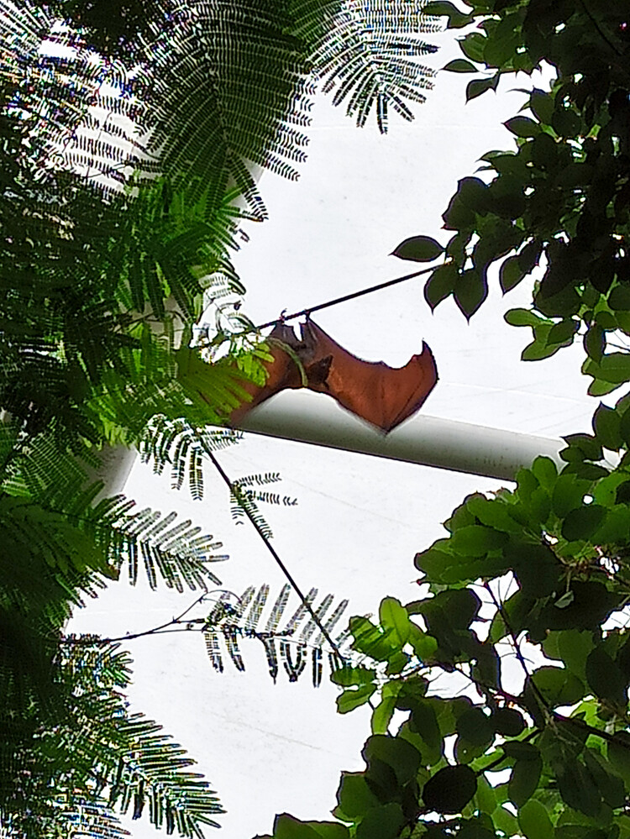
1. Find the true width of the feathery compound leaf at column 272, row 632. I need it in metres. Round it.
0.2 metres.
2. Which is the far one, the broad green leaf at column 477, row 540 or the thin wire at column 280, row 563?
The thin wire.
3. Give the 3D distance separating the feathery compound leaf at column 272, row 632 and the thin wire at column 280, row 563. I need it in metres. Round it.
0.4 metres.
